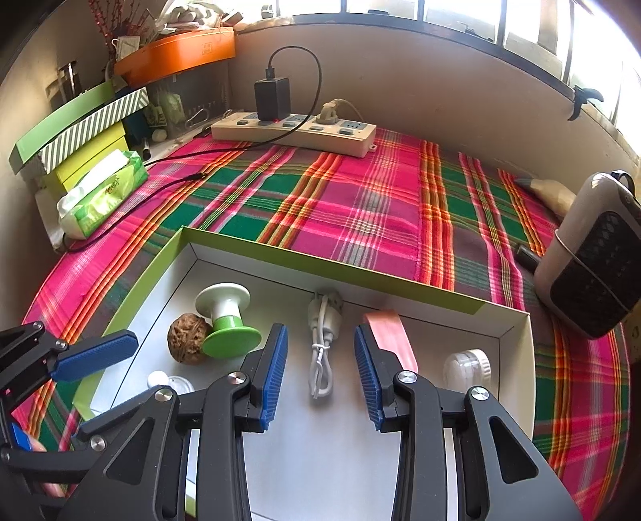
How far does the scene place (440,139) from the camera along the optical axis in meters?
0.35

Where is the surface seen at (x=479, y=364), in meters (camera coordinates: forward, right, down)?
(0.103, 0.085, 0.050)

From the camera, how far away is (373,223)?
8.17 inches

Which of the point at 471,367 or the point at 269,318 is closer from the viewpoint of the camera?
the point at 471,367

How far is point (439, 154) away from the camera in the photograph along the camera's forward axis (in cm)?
31.5

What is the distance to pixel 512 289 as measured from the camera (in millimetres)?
165

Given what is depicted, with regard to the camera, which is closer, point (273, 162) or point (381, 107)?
point (273, 162)

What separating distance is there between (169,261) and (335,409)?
0.14 meters

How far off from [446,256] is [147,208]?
0.31 metres

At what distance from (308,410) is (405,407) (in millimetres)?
66

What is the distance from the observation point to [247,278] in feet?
0.55

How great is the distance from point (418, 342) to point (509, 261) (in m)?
0.14

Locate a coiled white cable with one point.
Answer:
(323,341)

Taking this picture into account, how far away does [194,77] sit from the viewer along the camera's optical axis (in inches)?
12.77

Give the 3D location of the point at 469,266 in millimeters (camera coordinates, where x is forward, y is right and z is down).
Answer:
(179, 126, -2)

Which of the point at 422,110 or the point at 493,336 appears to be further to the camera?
the point at 422,110

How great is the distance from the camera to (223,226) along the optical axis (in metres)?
0.20

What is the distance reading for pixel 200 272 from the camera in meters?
0.17

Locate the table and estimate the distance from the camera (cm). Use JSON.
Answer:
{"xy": [361, 209], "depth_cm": 21.9}
